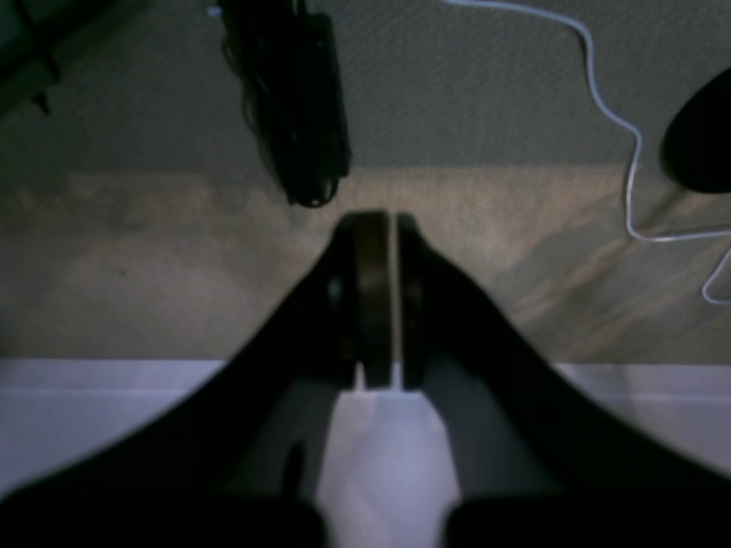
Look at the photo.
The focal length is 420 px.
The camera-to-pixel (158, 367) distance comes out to 1101 mm.
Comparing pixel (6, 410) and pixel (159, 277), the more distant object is pixel (6, 410).
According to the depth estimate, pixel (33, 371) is 1098 mm from the camera.
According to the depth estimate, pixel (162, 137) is 626 mm from the camera.
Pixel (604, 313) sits 916 mm from the camera.
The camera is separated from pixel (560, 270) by 819 mm.
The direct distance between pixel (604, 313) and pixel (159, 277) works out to 960 mm.
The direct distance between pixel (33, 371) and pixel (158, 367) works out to 309 mm.
